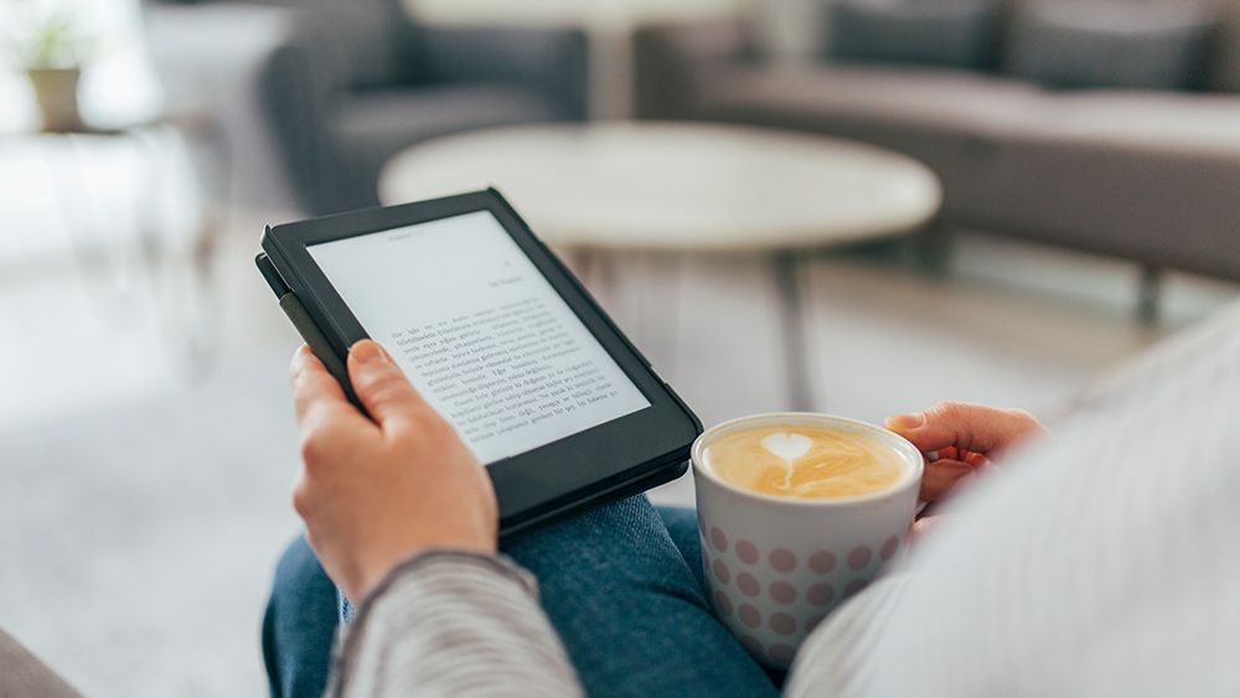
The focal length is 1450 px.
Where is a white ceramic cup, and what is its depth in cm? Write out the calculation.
Pixel: (794, 542)
Edges: (717, 611), (908, 443)
Apparent size = √((908 − 717)² + (611 − 443)²) = 254 px
Real size ≈ 10.1 cm
Distance = focal length × real size ÷ apparent size = 1450 × 10.1 ÷ 254 = 57.7 cm
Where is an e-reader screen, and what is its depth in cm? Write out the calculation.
Pixel: (480, 332)
Edges: (346, 238), (604, 422)
Apparent size = √((604 − 346)² + (422 − 238)²) = 317 px
Real size ≈ 14.1 cm
Distance = focal length × real size ÷ apparent size = 1450 × 14.1 ÷ 317 = 64.5 cm
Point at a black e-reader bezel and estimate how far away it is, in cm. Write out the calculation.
Pixel: (548, 464)
Edges: (314, 218), (671, 479)
Apparent size = √((671 − 314)² + (479 − 218)²) = 442 px
Real size ≈ 19.3 cm
Distance = focal length × real size ÷ apparent size = 1450 × 19.3 ÷ 442 = 63.3 cm
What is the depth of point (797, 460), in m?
0.599
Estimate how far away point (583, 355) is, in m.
0.660
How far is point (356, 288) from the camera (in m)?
0.637
